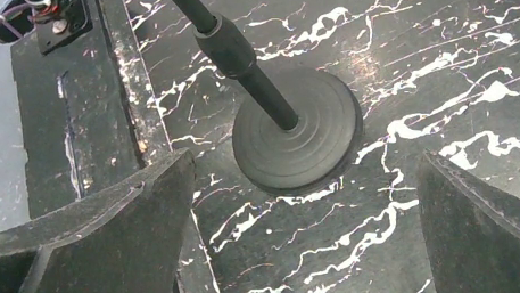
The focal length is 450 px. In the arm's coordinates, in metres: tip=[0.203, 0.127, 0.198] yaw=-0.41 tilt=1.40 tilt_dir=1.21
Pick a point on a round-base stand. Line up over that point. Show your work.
Round-base stand: at (290, 162)
Going straight down, the gripper lands at: (387, 262)
Offset right in the image: about -0.065 m
Offset up in the image: about 0.074 m
Image right, in the arm's axes = (cos(yaw), sin(yaw)) = (cos(-0.41), sin(-0.41)) = (0.917, -0.399)
Image up, in the arm's axes = (-sin(yaw), cos(yaw)) = (0.399, 0.917)
Move = offset right * image right + offset up * image up = -0.065 * (0.917, -0.399) + 0.074 * (0.399, 0.917) = (-0.030, 0.094) m
Target = tip + move = (0.203, 0.127) + (-0.030, 0.094) = (0.173, 0.221) m
Length of the move = sqrt((-0.030)^2 + 0.094^2) = 0.099 m
Lined up before the move (within 0.02 m)? 0.099 >= 0.02, so no
